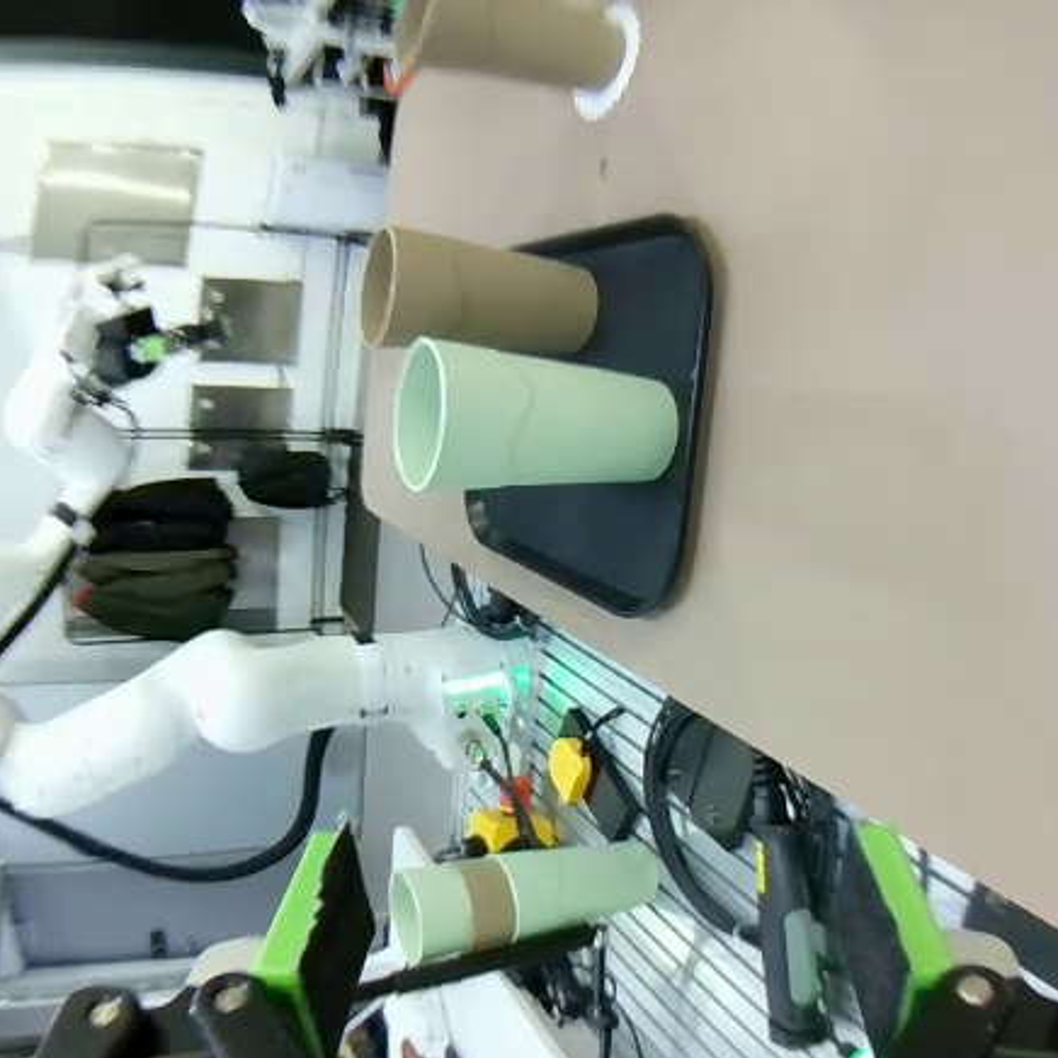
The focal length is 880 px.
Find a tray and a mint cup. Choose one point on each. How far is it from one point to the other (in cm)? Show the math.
Tray: pixel (607, 544), depth ≈ 61.1 cm
Mint cup: pixel (488, 418), depth ≈ 45.9 cm
Offset across the image ≈ 8.8 cm
Depth offset = 61.1 − 45.9 = 15.2 cm
Straight-line distance = √(offset across the image² + depth offset²) = √(8.8² + 15.2²) = 17.6 cm
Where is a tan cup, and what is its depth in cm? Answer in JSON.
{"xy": [428, 285], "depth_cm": 53.9}
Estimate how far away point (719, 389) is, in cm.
49.9
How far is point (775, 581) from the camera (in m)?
0.467
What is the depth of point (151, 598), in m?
3.864
